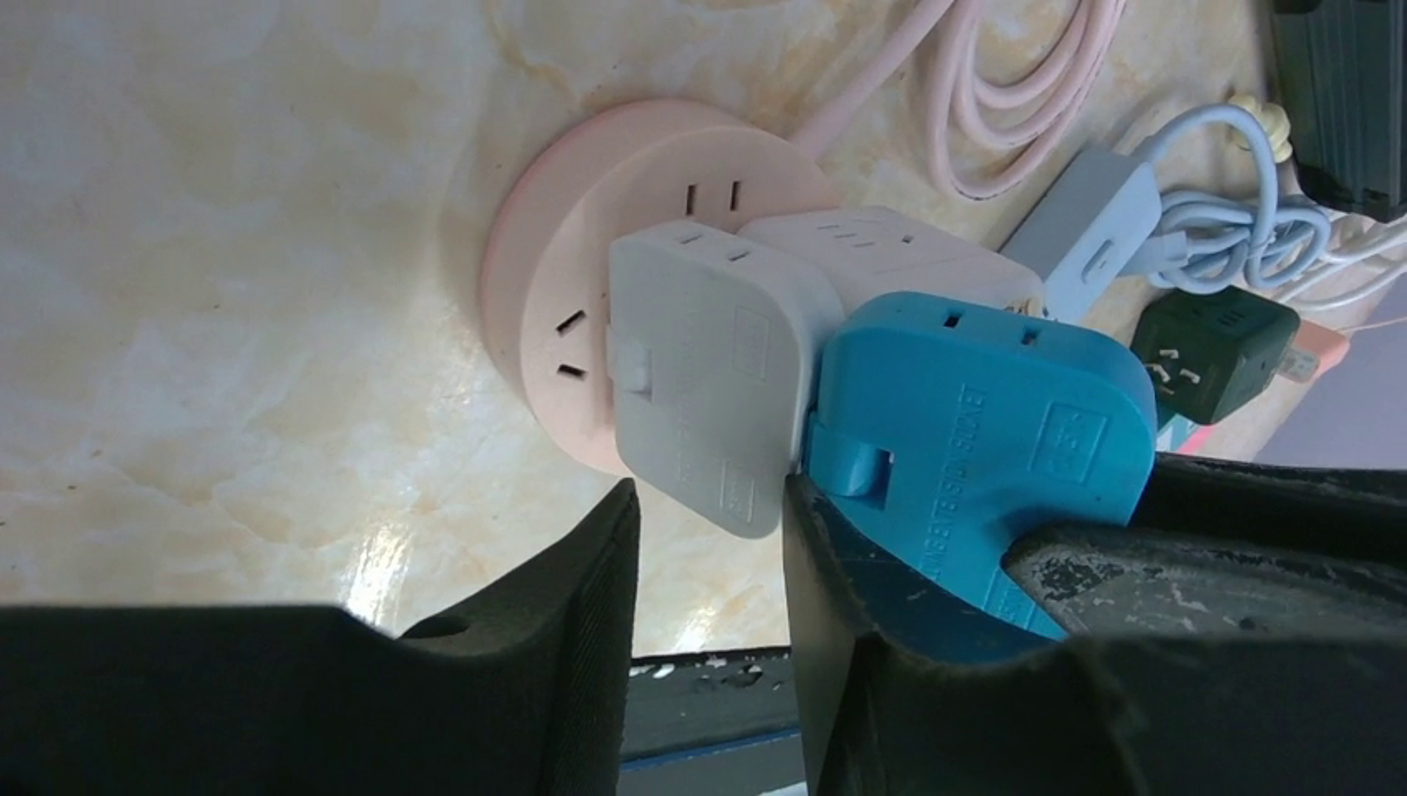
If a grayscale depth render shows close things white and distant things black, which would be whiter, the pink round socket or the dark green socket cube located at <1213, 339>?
The pink round socket.
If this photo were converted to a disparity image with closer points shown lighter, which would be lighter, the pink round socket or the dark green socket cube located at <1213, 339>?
The pink round socket.
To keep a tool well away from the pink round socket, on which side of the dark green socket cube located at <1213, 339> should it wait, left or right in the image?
Right.
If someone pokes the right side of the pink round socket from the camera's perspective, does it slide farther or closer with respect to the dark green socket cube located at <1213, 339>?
Farther.
